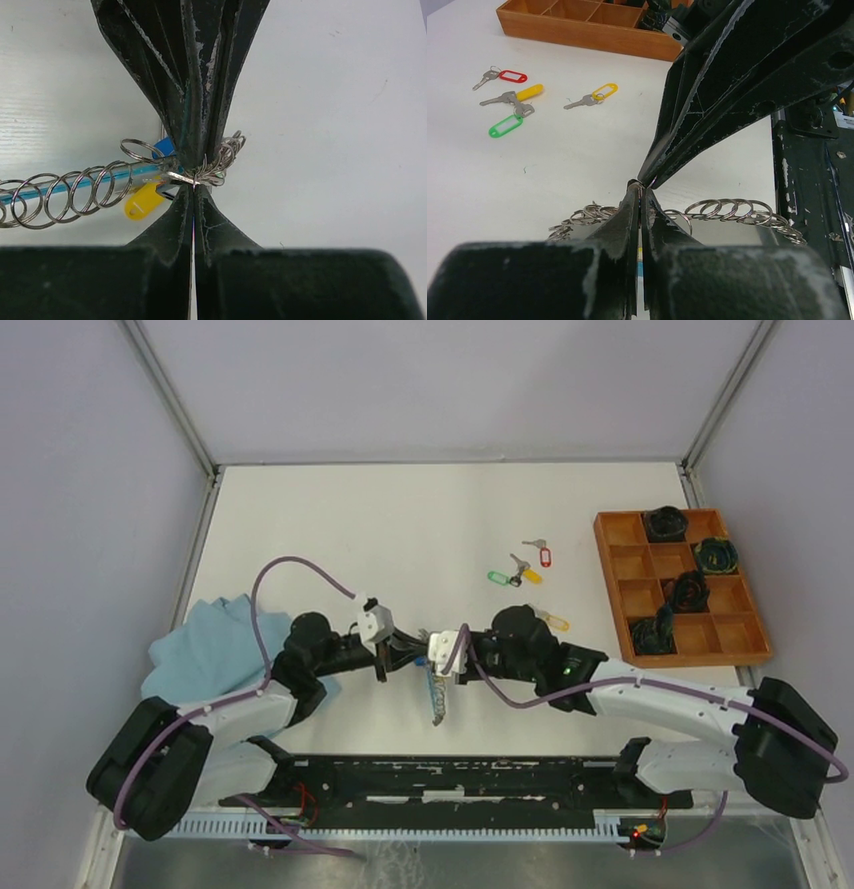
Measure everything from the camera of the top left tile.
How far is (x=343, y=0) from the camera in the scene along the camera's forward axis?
1.499 ft

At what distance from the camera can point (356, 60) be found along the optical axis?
0.449 meters

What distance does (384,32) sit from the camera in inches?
19.57

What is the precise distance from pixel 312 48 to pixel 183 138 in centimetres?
33.8

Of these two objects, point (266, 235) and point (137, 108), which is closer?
point (137, 108)

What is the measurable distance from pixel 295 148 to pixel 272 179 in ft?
0.171

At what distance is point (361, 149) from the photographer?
0.424 metres

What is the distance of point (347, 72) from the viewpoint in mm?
435

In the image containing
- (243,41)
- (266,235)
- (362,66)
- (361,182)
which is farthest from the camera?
(362,66)

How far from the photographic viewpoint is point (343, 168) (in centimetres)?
40.0

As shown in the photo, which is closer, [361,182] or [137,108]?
[137,108]

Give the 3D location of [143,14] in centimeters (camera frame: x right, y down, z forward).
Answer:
(-2.7, -5.6, 11.7)

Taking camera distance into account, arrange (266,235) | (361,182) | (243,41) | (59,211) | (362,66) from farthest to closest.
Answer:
(362,66) → (361,182) → (266,235) → (59,211) → (243,41)

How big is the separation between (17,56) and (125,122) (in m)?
0.098

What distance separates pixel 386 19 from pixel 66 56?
493 millimetres

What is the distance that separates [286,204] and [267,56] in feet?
0.564

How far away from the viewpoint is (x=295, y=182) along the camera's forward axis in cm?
35.7

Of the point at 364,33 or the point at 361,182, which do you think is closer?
the point at 361,182

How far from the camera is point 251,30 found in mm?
112

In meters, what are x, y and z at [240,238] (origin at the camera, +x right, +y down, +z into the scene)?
(0.007, 0.021, 0.085)

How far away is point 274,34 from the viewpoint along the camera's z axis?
0.378m

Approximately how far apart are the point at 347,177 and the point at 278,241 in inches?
5.40

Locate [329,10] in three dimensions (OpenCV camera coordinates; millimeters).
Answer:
(163, -210, 438)
